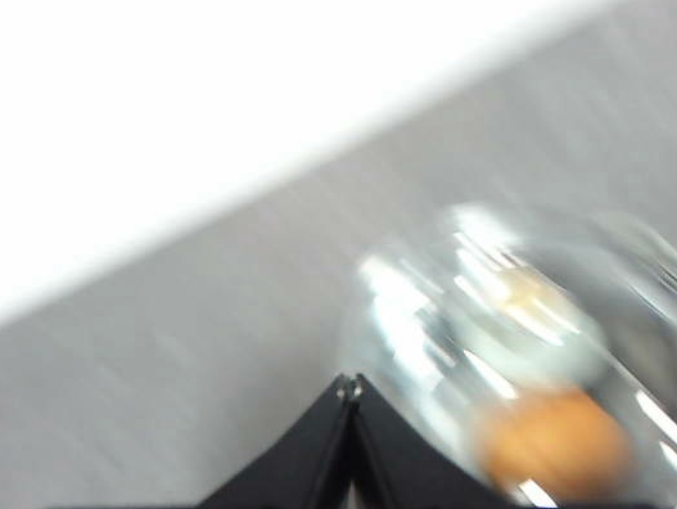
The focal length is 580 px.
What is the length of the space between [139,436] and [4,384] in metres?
0.183

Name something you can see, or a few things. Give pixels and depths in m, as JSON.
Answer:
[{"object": "potato", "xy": [558, 446], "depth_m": 0.385}, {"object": "lid", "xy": [533, 339], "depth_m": 0.333}]

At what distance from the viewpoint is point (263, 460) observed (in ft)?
0.296

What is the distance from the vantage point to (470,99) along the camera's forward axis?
785 mm

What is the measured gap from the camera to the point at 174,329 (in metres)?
0.621

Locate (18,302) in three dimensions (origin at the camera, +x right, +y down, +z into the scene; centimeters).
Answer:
(-37.7, 5.7, 69.7)

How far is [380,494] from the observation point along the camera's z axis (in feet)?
0.278

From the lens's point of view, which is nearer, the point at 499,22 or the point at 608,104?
the point at 608,104

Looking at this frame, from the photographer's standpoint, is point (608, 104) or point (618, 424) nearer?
point (618, 424)

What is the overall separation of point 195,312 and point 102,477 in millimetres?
185

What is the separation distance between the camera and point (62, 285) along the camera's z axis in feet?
2.302

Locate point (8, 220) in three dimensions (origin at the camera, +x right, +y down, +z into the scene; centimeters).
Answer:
(-37.3, -3.8, 67.2)

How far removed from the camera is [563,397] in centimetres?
39.9

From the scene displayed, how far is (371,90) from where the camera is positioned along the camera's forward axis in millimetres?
833

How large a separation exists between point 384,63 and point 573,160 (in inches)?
11.73

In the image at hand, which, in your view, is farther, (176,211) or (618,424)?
(176,211)

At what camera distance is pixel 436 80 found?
2.747 ft

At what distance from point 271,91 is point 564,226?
452 mm
